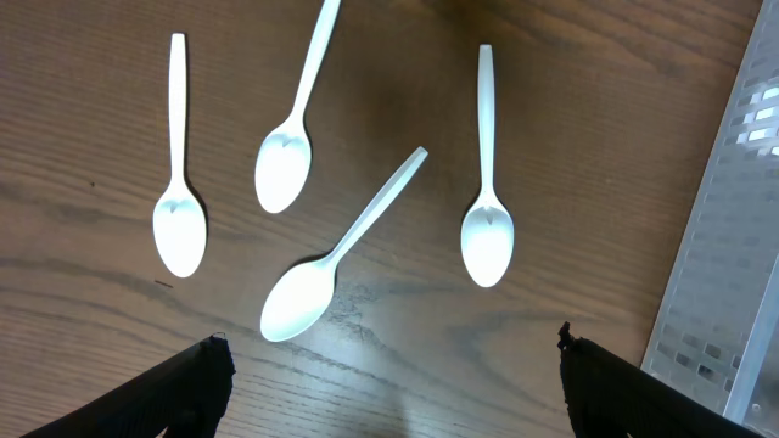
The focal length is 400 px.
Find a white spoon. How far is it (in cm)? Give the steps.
Position in the image: (488, 225)
Opposite edges: (487, 45), (487, 286)
Span in pixels = 286 − 45 = 241 px
True span ≈ 17.0 cm
Distance from the camera = focal length × true span / span in pixels = 400 × 17.0 / 241 = 28.2 cm
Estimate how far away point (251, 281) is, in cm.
28.3
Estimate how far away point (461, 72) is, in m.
0.277
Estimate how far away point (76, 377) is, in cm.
28.6
